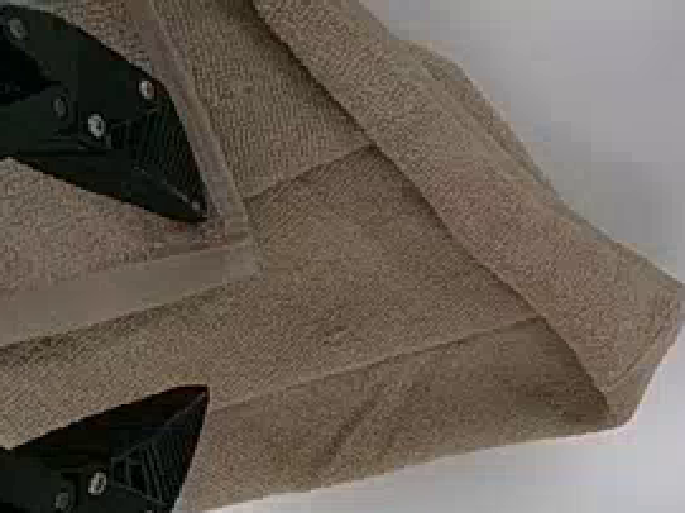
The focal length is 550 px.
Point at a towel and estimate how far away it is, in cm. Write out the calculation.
Position in the image: (443, 327)
Endpoints: (230, 504), (461, 74)
Size in the image = sqrt((461 - 230)**2 + (504 - 74)**2) = 488 px
True size ~ 21.4 cm
Depth = focal length * true size / size in the image = 550 * 21.4 / 488 = 24.1 cm
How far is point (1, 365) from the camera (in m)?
0.227
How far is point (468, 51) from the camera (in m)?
0.252
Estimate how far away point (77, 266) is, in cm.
21.6
